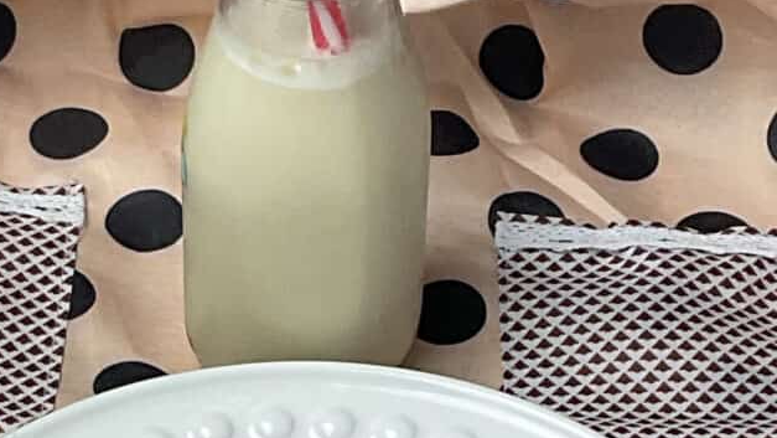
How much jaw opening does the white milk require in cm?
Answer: Approx. 6.2 cm
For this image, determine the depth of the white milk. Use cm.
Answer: Approx. 66.8 cm
